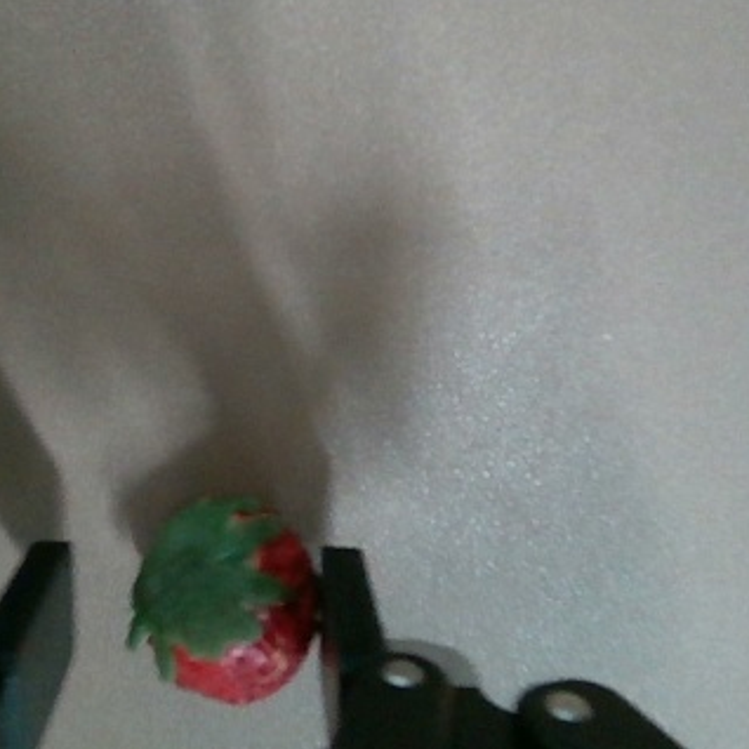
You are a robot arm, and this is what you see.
The small red green-topped strawberry is how far from the camera? (in centimeters) -> Roughly 14.1 cm
Give me the width of the small red green-topped strawberry, please. (in centimeters) -> Roughly 3.0 cm
